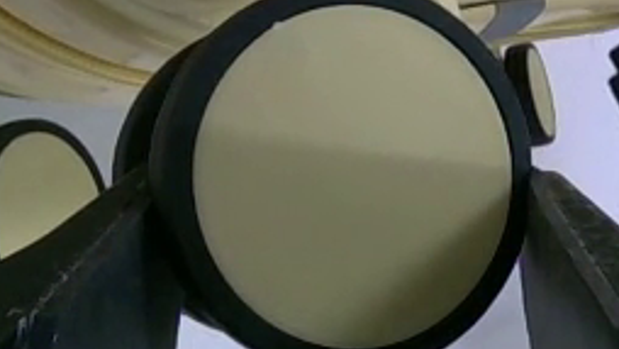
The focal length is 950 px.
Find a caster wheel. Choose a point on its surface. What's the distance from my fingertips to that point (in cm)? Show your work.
Where the fingertips would meet: at (356, 176), depth ≈ 14.9 cm
Caster wheel: at (344, 142), depth ≈ 12.7 cm
Forward = object depth - fingertip depth = 12.7 - 14.9 = -2.2 cm
Right of the fingertips ≈ -0.1 cm
Down from the fingertips ≈ -0.7 cm
Distance = √(forward² + right² + down²) = √((-2.2)² + (-0.1)² + (-0.7)²) = 2.3 cm
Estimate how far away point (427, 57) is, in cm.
13.0
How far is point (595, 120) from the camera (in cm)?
65.1
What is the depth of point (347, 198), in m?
0.126
